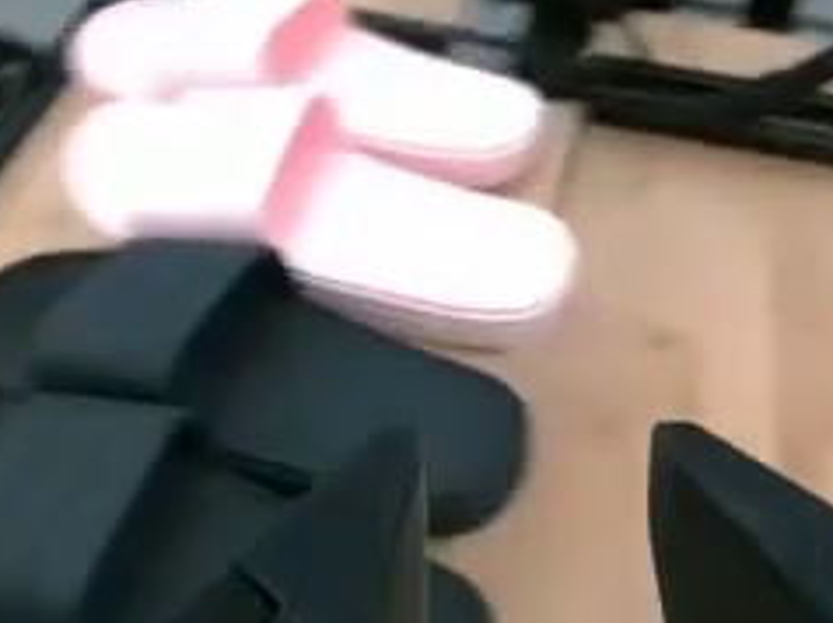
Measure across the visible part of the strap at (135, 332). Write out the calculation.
Real size ~ 8.3 cm
Opposite edges: (79, 389), (225, 243)
Apparent size = sqrt((225 - 79)**2 + (389 - 243)**2) = 206 px
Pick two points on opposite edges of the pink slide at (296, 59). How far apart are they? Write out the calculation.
Real size ~ 23.7 cm
Opposite edges: (98, 10), (539, 120)
Apparent size = sqrt((539 - 98)**2 + (120 - 10)**2) = 455 px
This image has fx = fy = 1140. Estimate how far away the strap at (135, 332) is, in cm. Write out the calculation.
Depth = focal length * real size / apparent size = 1140 * 8.3 / 206 = 45.9 cm
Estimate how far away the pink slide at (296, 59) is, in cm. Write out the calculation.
Depth = focal length * real size / apparent size = 1140 * 23.7 / 455 = 59.4 cm
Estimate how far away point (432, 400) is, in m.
0.446
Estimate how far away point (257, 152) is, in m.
0.492
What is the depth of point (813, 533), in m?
0.079
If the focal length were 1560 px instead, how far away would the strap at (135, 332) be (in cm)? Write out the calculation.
Depth = focal length * real size / apparent size = 1560 * 8.3 / 206 = 62.9 cm
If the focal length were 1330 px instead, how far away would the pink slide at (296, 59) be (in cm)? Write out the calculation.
Depth = focal length * real size / apparent size = 1330 * 23.7 / 455 = 69.3 cm
